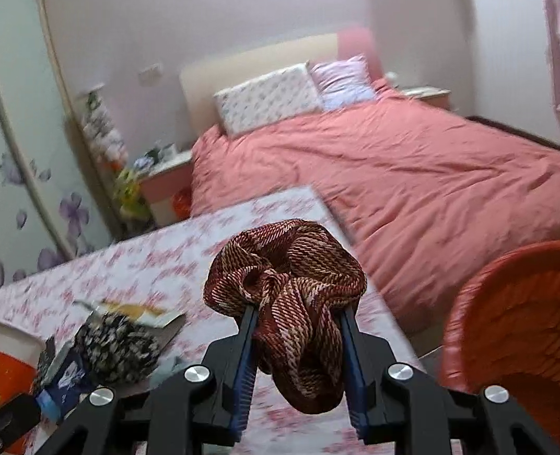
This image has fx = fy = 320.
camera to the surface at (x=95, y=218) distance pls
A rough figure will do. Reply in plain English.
As far as I can tell, the surface at (x=95, y=218) is 201 cm from the camera.
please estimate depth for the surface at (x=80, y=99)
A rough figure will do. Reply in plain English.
The surface at (x=80, y=99) appears at a camera distance of 186 cm.
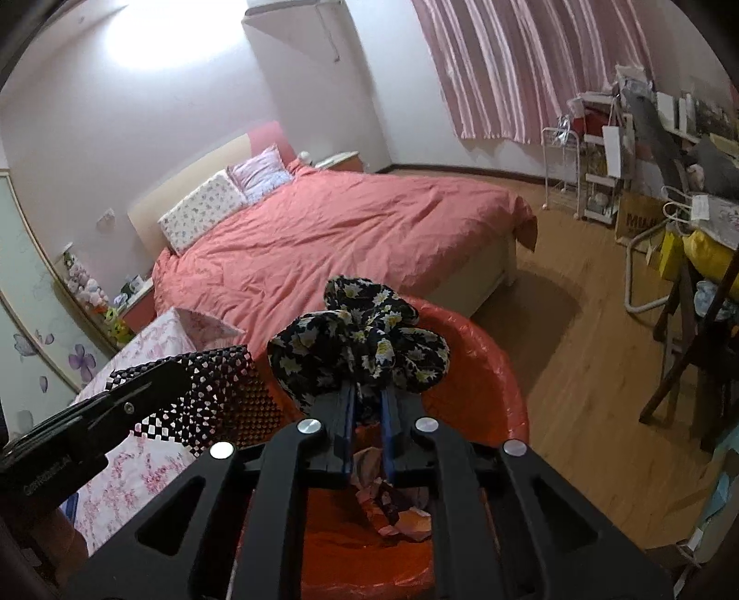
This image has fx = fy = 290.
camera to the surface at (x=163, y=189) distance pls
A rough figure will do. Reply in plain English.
As far as I can tell, the surface at (x=163, y=189) is 162 cm from the camera.
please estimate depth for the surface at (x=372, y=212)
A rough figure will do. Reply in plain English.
The surface at (x=372, y=212) appears at a camera distance of 105 cm.
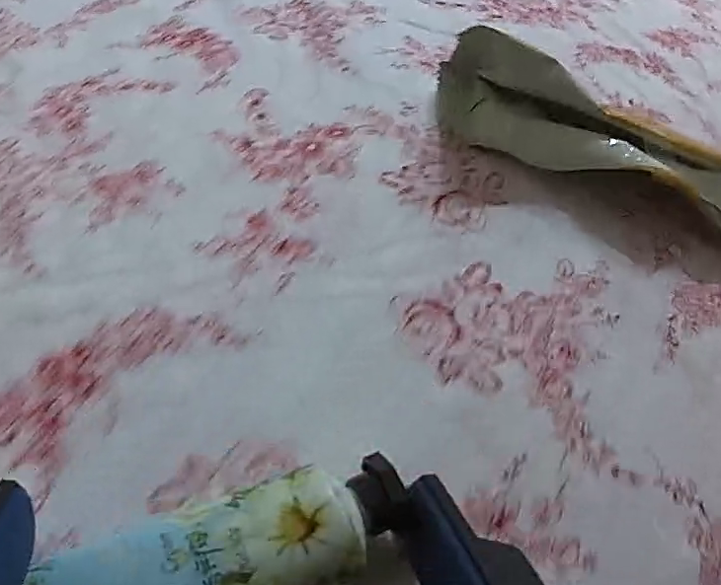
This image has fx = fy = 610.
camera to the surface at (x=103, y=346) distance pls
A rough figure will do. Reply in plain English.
As far as I can tell, the surface at (x=103, y=346) is 14 cm from the camera.
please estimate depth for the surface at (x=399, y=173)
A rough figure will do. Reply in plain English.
The surface at (x=399, y=173) appears at a camera distance of 19 cm.
